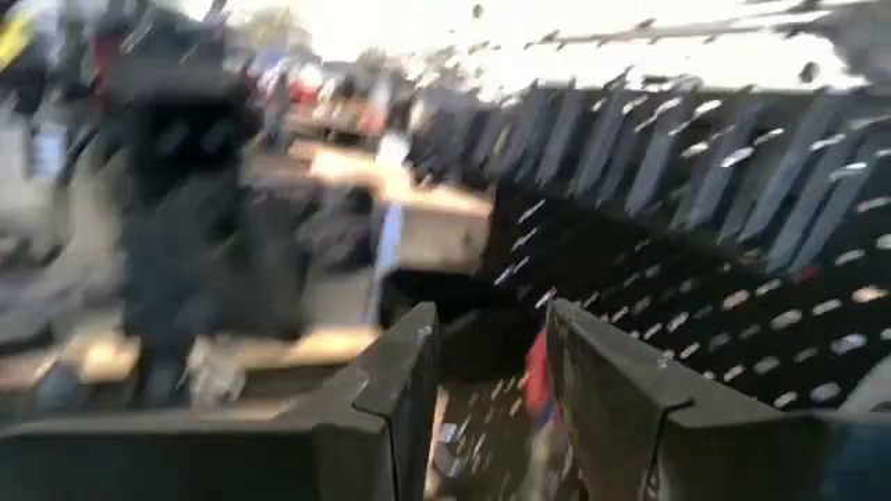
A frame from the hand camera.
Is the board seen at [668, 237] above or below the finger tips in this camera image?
above
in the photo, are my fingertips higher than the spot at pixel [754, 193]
no
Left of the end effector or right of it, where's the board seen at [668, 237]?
right
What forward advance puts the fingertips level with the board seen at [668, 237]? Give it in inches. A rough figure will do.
7
